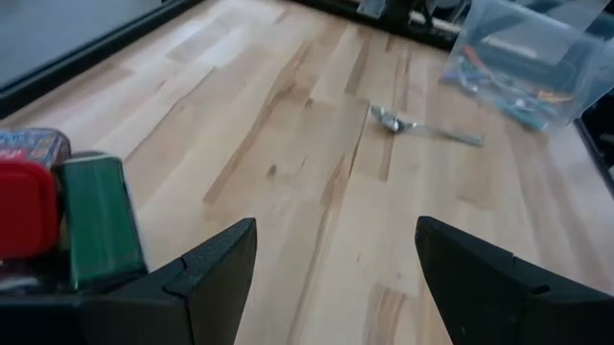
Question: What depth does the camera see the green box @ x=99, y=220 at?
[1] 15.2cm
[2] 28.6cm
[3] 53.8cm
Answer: 1

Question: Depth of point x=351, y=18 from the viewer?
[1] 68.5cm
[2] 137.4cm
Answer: 1

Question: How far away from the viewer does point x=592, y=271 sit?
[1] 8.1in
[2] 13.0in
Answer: 2

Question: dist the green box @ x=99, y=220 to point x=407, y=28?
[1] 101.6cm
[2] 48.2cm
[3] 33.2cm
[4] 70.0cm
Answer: 4

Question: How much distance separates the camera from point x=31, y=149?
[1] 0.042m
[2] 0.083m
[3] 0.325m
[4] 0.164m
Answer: 4

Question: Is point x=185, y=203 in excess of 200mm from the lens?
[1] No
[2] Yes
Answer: 2

